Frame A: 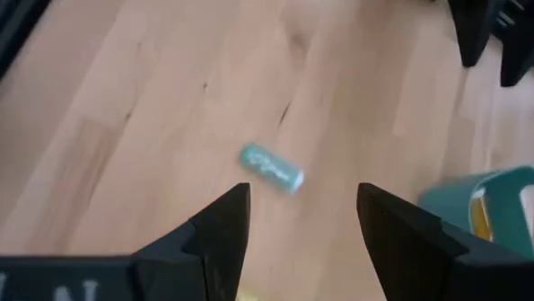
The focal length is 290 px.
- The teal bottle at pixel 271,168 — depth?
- 0.293 metres.
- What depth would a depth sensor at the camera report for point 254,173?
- 0.288 metres.
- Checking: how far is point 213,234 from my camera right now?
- 0.076 metres.
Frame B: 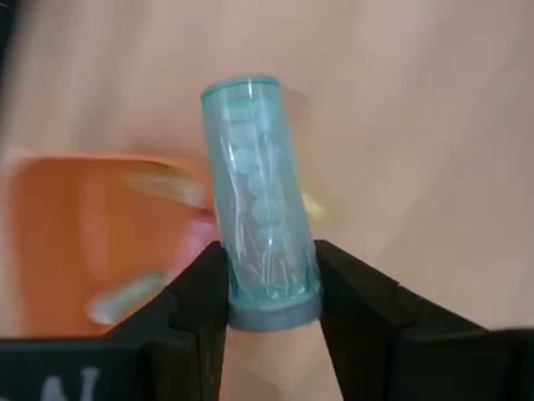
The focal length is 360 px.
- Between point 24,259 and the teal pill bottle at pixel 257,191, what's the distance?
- 0.214 metres.
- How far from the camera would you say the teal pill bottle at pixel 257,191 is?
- 0.091 metres.
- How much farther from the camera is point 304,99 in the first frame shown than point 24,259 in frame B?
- 0.108 metres.
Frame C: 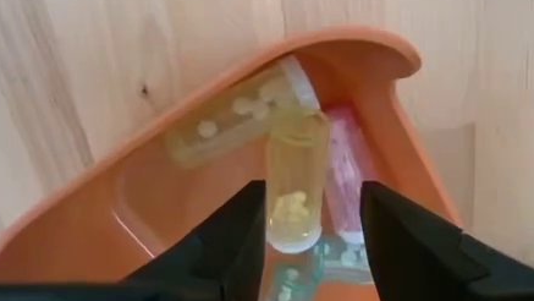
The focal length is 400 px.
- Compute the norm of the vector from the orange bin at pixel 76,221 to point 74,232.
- 0.006 metres.
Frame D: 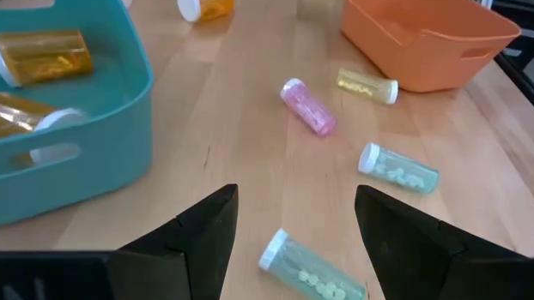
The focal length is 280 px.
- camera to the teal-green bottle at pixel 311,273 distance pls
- 0.169 metres.
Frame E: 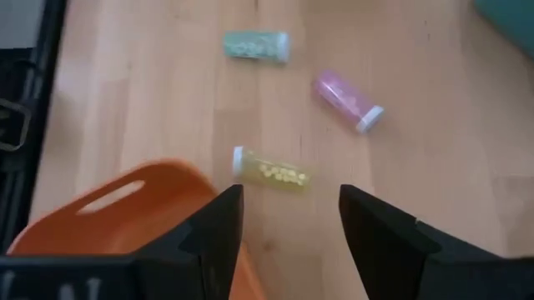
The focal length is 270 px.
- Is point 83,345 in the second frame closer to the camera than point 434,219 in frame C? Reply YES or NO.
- YES.
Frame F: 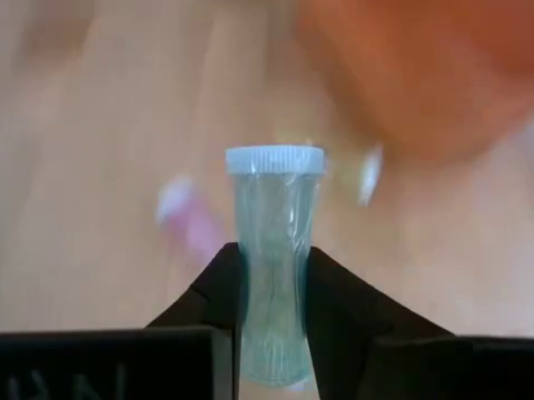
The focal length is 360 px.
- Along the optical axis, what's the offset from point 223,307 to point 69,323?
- 0.110 metres.
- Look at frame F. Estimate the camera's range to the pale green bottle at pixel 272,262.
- 0.100 metres.
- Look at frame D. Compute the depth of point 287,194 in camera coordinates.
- 0.230 metres.
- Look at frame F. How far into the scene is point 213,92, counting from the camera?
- 0.257 metres.
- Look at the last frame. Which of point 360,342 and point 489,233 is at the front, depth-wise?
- Point 360,342.
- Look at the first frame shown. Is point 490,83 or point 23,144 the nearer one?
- Point 23,144.
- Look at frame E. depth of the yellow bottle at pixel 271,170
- 0.237 metres.
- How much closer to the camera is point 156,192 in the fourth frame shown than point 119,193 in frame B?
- 0.068 metres.
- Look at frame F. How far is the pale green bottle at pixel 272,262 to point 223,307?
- 0.033 metres.
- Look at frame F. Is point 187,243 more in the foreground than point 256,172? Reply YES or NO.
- NO.
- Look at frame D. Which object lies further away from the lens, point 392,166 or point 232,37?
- Point 232,37.
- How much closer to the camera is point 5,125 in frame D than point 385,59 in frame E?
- 0.046 metres.
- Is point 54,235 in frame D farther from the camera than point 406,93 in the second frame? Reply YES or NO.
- NO.
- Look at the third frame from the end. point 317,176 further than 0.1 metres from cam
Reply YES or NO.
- YES.
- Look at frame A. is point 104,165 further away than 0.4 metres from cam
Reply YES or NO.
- NO.
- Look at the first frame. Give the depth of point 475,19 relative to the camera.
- 0.246 metres.
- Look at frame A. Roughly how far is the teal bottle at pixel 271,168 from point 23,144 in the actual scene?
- 0.205 metres.
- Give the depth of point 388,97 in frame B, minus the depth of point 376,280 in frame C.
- 0.142 metres.
